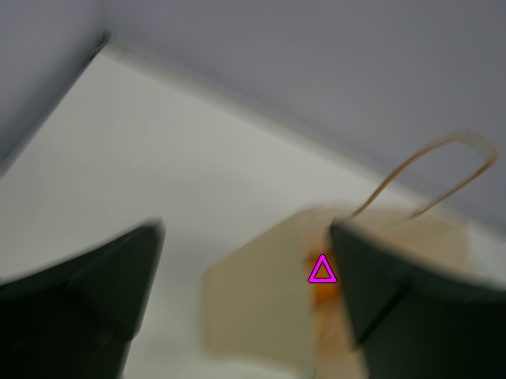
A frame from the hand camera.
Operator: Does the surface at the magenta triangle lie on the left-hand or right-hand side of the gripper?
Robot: right
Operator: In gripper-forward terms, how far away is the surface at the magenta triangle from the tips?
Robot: 0.100 metres
